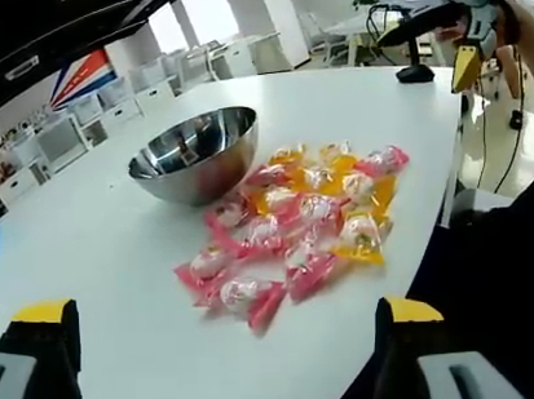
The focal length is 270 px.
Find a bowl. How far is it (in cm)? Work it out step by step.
Location: (188, 174)
Edge pixels: (145, 188), (256, 132)
Apparent size = sqrt((256 - 145)^2 + (188 - 132)^2) = 124 px
Actual size ≈ 15.3 cm
Depth = focal length * actual size / apparent size = 270 * 15.3 / 124 = 33.3 cm
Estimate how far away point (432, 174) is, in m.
0.26
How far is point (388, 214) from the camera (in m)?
0.24
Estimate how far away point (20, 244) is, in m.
0.53
